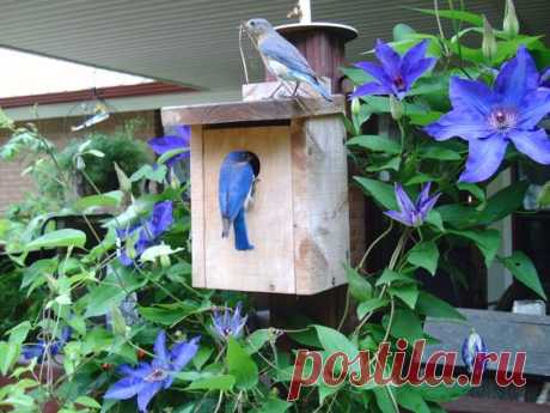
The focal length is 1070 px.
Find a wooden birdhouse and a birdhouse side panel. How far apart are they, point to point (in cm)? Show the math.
Wooden birdhouse: at (280, 194), depth: about 159.5 cm
Birdhouse side panel: at (319, 204), depth: about 159.1 cm
Offset in the image plane: about 6.1 cm
Depth offset = 159.5 - 159.1 = 0.4 cm
Straight-line distance = sqrt(offset in the image plane^2 + depth offset^2) = sqrt(6.1^2 + 0.4^2) = 6.1 cm
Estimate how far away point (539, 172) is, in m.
1.568
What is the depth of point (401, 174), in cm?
153.9
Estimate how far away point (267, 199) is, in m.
1.609
